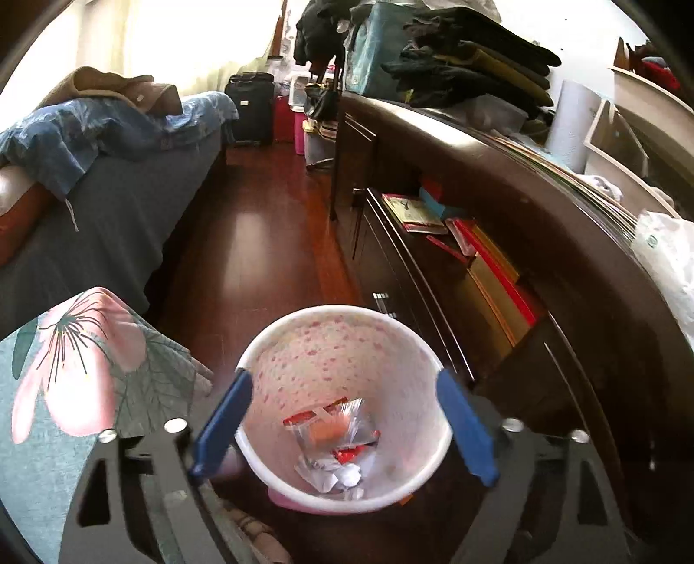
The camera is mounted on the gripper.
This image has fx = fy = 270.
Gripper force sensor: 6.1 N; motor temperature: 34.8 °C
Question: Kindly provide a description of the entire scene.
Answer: A light-coloured bin with reddish speckles stands in the foreground, holding crumpled paper and plastic wrappers. To the right is a long, dark wooden cabinet piled with folded clothes, containers and papers, while a bed covered with grey and blue fabric stands to the left. A strip of reddish-brown flooring leads towards a black suitcase and a curtained window at the back.

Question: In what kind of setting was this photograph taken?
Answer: A cluttered bedroom

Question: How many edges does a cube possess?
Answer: A cube possesses twelve edges.

Question: Say which is more distant from the camera: the trash bin at (343, 347) or the point at (555, 186).
Answer: trash bin at (343, 347)

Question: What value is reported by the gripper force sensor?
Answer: The gripper force sensor reports 6.1 N.

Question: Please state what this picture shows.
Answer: The picture shows a round, speckled bin containing some discarded wrappers and paper, seen between two blue-tipped gripper fingers in a cluttered room.

